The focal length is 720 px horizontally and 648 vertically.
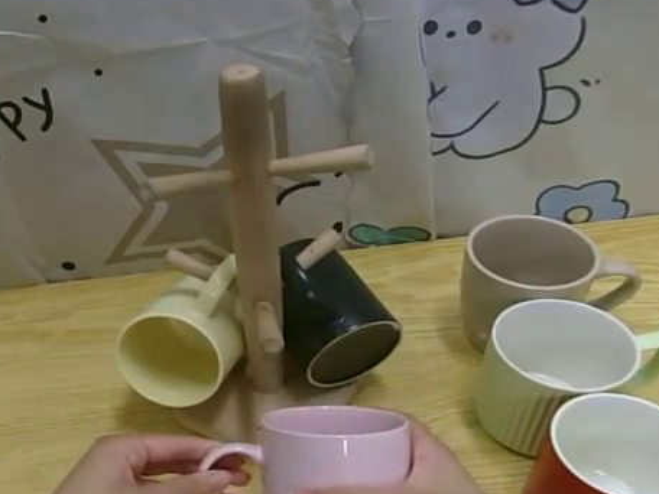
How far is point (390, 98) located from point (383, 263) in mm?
182

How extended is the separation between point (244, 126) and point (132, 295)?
1.135 feet

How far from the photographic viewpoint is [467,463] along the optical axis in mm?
533

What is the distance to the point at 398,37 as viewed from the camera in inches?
22.38

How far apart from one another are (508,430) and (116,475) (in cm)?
28.9

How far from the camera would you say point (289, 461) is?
381mm

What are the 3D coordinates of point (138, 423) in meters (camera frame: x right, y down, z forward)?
(-0.147, 0.153, 0.539)

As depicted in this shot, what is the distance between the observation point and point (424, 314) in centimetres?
65.9

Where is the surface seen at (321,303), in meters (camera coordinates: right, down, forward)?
(-0.006, 0.043, 0.496)

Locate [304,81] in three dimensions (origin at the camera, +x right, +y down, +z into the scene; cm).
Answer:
(-2.1, -14.4, 57.4)

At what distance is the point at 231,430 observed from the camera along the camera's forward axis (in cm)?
53.2

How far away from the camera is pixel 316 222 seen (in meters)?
0.685

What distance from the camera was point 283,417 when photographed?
0.391m

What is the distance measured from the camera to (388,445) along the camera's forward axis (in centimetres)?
39.0

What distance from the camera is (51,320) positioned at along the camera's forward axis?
2.098 feet

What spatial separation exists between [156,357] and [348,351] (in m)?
0.136
